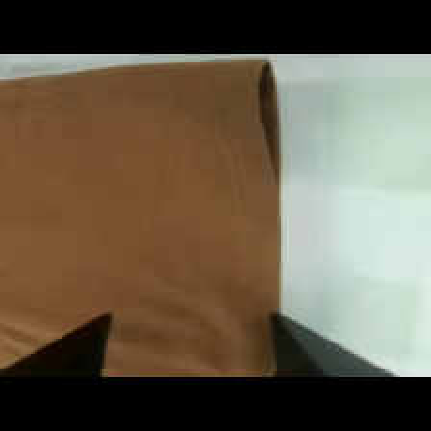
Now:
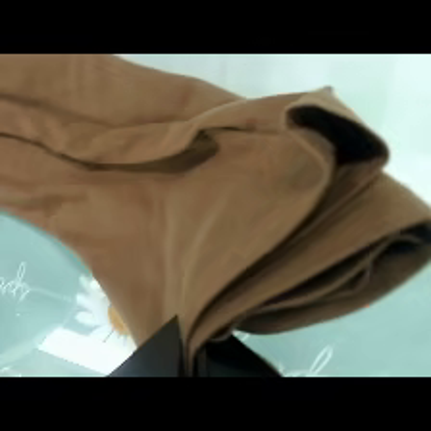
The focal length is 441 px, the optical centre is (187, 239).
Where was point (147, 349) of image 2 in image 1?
on the gripper
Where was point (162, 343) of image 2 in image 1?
on the gripper
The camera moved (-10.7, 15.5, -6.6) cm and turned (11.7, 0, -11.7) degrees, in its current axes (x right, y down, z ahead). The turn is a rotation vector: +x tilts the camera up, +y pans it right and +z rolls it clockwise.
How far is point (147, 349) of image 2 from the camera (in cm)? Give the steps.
Match in image 1: it moves with the camera, so can't triangulate
Depth by eye ≈ 15.1 cm
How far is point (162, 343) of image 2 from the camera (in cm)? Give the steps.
Match in image 1: it moves with the camera, so can't triangulate
Depth by eye ≈ 15.7 cm
